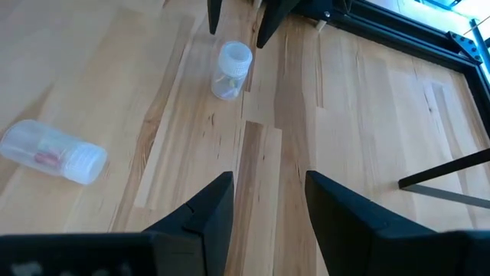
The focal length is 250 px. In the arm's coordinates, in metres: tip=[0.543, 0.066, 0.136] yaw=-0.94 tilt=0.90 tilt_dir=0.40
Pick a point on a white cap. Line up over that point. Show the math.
White cap: pixel (235, 54)
Spot straight below the gripper: (219, 230)
Offset right in the picture ~ -0.006 m (as if seen from straight overhead; perspective puts the point's pixel right of the landing spot)
Offset up in the picture ~ 0.154 m
Picture right, in the arm's axes = (cos(yaw), sin(yaw)) = (cos(-0.94), sin(-0.94)) = (0.590, -0.808)
Picture up, in the arm's axes = (-sin(yaw), cos(yaw)) = (0.808, 0.590)
Move = offset right * picture right + offset up * picture up = -0.006 * (0.590, -0.808) + 0.154 * (0.808, 0.590) = (0.121, 0.096) m
Target = tip + move = (0.543, 0.066) + (0.121, 0.096) = (0.664, 0.162) m
Distance to move = sqrt(0.121**2 + 0.096**2) = 0.154 m
Lined up to begin with (within 0.02 m)? 0.154 >= 0.02, so no
